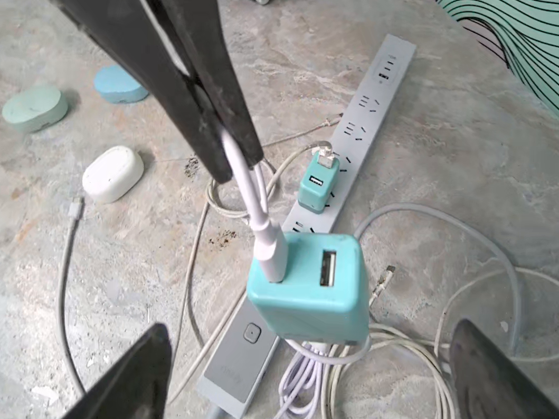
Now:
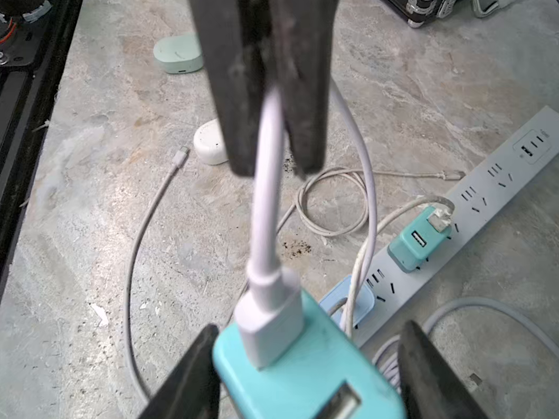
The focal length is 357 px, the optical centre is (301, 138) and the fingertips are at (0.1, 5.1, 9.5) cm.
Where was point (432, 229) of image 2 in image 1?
[323, 168]
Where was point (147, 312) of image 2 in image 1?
[97, 365]
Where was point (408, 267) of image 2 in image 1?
[318, 208]
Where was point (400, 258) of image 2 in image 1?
[309, 203]
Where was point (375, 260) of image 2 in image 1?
[291, 215]
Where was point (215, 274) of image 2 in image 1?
[153, 298]
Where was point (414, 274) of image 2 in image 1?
[326, 212]
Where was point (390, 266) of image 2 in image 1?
[304, 215]
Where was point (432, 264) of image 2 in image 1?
[338, 197]
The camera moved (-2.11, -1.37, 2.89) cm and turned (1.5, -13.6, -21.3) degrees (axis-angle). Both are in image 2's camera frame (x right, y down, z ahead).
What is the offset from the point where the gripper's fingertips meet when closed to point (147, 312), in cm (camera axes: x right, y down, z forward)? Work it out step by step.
In image 1: (97, 365)
Lens distortion: small, but non-square pixels can throw off triangulation
Depth by eye ≈ 30.8 cm
Right of the camera ≈ -13.4 cm
Down from the camera ≈ 14.1 cm
From the fingertips = (right, down, depth) - fingertips = (-13.4, 14.1, 30.8) - (0.1, 5.1, 9.5) = (-13.5, 9.0, 21.3) cm
Would closing now pinch that exact spot? no
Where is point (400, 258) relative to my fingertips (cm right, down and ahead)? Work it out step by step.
In image 1: (309, 203)
Lens distortion: small
Corrected for the turn = (309, 203) rotated by (-1.5, 13.6, 21.3) degrees = (367, 229)
Parallax in x = 367 - 400 = -33 px
Pixels from centre = 367 - 301 = 66 px
Depth = (focal length * move right - pixels from centre * move ahead) / parallax = (357 * (-2.11) - 66 * 2.89) / (-33) = (-753.27 - 190.74) / (-33) = -944.01 / (-33) = 28.6 cm
Right of the camera ≈ 7.9 cm
Down from the camera ≈ 9.0 cm
From the fingertips = (right, down, depth) - fingertips = (7.9, 9.0, 28.6) - (0.1, 5.1, 9.5) = (7.8, 3.9, 19.1) cm
Would closing now pinch that exact spot? no
